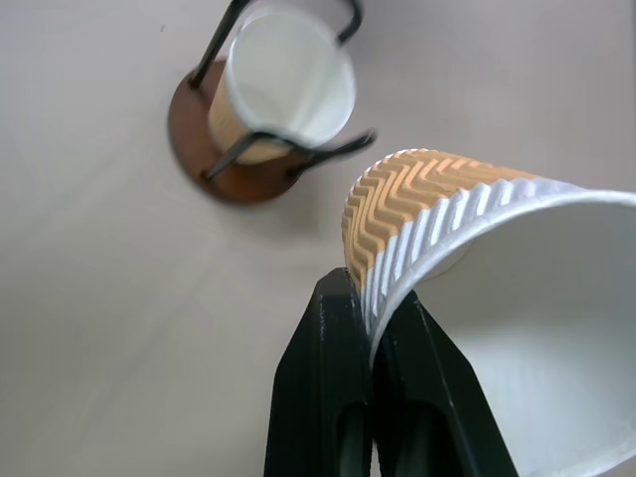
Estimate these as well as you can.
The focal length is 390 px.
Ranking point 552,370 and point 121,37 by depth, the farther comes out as point 121,37.
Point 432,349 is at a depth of 2.5 in.
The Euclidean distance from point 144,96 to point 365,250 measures 9.3 in.
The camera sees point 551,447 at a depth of 3.7 in.
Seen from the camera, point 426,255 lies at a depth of 2.6 in.
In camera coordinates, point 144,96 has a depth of 10.1 in.
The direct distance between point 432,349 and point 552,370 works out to 2.4 in.
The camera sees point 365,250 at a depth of 3.1 in.
